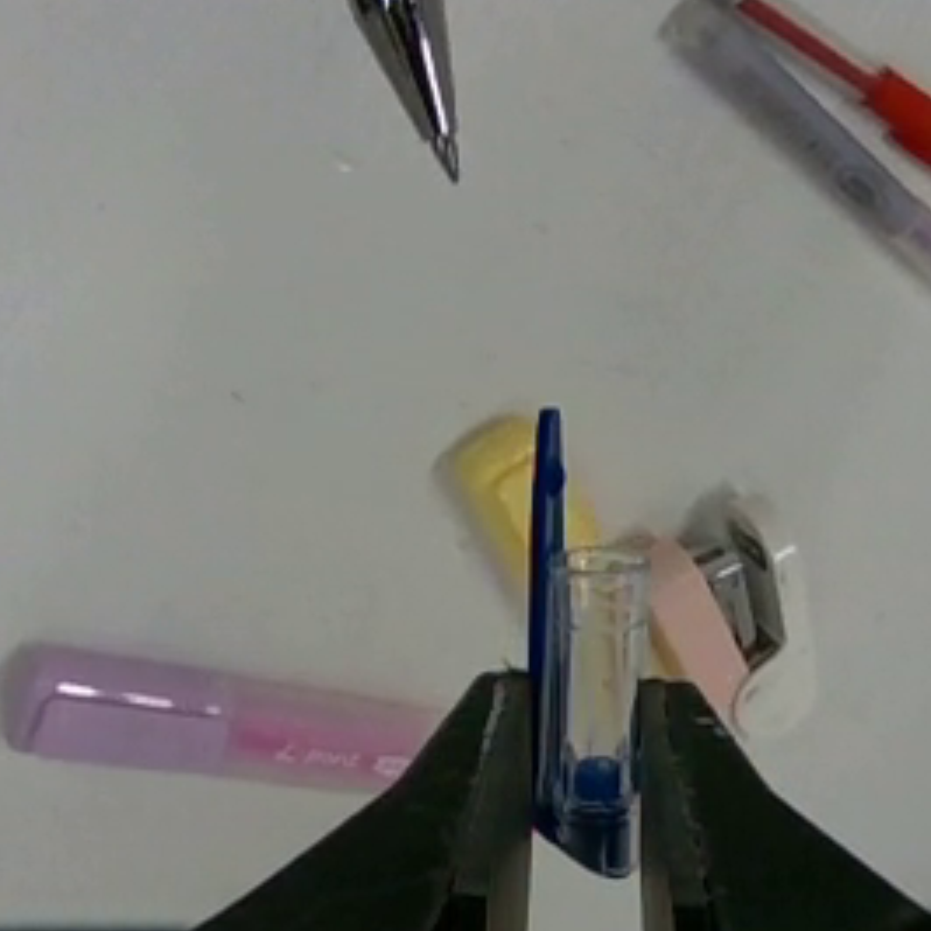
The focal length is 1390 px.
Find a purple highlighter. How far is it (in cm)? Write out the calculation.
Pixel: (85, 708)
Edges: (209, 775), (224, 674)
Apparent size = √((224 - 209)² + (775 - 674)²) = 102 px
Real size ≈ 2.3 cm
Distance from the camera = focal length × real size / apparent size = 1390 × 2.3 / 102 = 31.3 cm
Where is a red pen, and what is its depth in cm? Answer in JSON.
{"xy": [925, 124], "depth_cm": 33.0}
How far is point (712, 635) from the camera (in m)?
0.35
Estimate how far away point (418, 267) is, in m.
0.30
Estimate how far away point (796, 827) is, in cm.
9.6
